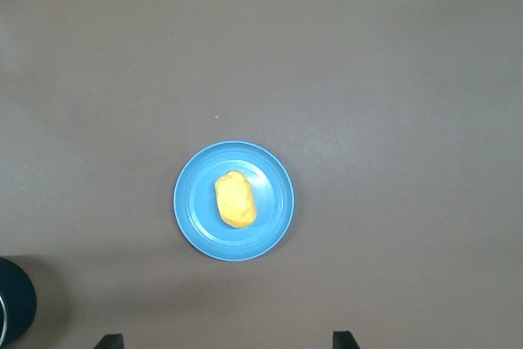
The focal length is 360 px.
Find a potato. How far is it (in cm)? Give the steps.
Pixel: (234, 199)
Edge pixels: (228, 172), (241, 228)
Size in the image = sqrt((241 - 228)^2 + (228 - 172)^2) = 57 px
Physical size ≈ 9.2 cm
Depth = focal length * physical size / size in the image = 360 * 9.2 / 57 = 58.1 cm
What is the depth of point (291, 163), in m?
0.603
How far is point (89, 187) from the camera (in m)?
0.599
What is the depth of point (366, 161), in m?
0.605
